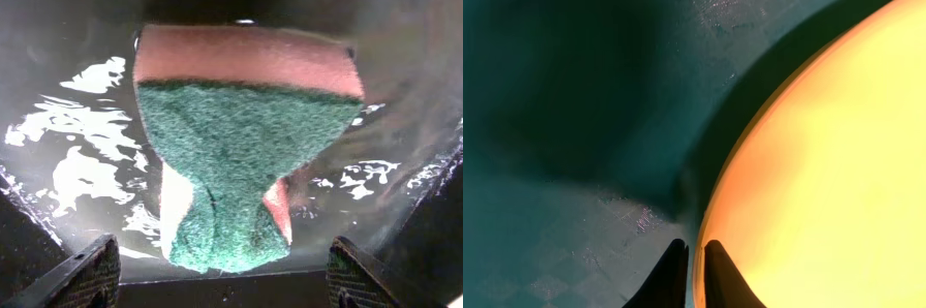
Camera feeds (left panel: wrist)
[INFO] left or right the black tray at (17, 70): left
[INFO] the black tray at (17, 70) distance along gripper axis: 2.0cm
